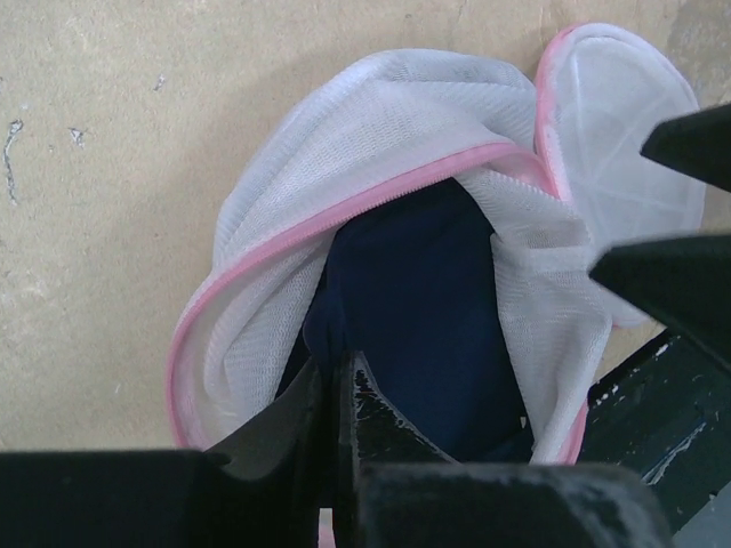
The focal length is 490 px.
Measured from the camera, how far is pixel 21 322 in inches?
7.19

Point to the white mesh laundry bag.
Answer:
(377,126)

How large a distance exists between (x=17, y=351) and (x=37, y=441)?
0.118ft

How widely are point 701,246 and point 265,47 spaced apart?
177mm

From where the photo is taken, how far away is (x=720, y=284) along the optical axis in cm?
11.5

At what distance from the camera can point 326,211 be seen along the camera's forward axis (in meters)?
0.137

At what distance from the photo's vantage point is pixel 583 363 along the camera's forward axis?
0.604 ft

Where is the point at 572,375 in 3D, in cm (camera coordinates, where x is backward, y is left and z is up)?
(-18.6, -7.9, -3.9)

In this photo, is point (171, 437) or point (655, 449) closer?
point (171, 437)

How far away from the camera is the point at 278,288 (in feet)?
0.499

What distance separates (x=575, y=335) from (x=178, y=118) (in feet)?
0.585

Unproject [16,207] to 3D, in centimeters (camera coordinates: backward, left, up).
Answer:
(-18.0, 12.9, 2.5)

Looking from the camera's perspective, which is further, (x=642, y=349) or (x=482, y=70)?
(x=642, y=349)

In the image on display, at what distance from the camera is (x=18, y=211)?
0.180 metres

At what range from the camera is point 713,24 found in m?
0.301

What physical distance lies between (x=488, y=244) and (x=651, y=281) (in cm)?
7.8

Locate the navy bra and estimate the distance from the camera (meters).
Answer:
(433, 297), 0.191 meters

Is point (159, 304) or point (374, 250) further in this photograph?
point (159, 304)

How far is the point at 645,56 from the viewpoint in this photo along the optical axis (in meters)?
0.266
